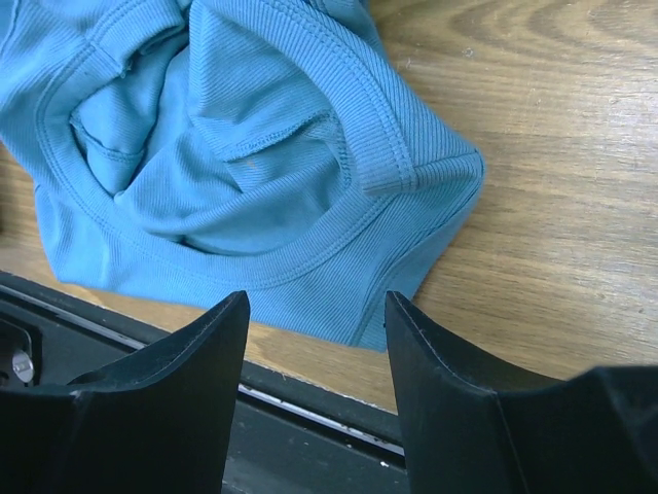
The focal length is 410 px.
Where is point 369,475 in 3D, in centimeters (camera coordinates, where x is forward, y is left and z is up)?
(22.3, -2.1, -12.6)

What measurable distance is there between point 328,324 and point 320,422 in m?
0.071

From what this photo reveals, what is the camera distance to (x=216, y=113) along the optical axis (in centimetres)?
19.7

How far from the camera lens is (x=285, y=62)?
181 mm

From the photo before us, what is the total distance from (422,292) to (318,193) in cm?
6.9

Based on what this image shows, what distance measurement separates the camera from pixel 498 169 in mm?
170

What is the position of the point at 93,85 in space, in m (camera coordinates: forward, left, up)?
(0.218, 0.130, 0.089)

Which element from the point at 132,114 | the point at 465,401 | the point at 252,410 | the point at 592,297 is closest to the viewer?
the point at 465,401

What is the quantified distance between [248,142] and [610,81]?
0.153m

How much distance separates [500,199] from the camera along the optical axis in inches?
6.74

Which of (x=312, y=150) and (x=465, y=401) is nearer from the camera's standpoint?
(x=465, y=401)

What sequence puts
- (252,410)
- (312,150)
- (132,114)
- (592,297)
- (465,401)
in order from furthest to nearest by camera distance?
(252,410) > (132,114) > (312,150) > (592,297) > (465,401)

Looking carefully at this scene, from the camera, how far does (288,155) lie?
0.200 meters

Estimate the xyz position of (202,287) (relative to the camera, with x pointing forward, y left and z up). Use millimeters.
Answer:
(240, 77, -23)

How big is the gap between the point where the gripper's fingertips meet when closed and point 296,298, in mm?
67

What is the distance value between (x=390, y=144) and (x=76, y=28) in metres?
0.176

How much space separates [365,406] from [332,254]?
8.6 centimetres

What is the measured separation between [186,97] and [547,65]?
6.94 inches

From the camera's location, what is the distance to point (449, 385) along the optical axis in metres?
0.068

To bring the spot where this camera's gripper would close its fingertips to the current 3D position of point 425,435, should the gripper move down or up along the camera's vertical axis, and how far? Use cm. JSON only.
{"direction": "down", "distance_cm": 2.1}

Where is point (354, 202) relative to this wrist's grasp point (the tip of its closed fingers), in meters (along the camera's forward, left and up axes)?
(0.040, -0.016, 0.042)

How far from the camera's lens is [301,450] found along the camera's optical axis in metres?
0.241

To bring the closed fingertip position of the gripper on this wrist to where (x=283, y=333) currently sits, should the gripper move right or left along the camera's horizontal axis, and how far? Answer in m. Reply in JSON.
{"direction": "left", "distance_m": 0.022}

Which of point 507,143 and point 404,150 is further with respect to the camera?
point 507,143

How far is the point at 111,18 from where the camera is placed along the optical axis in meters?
0.192

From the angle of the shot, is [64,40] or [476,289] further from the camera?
[64,40]

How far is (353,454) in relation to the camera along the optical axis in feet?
0.743
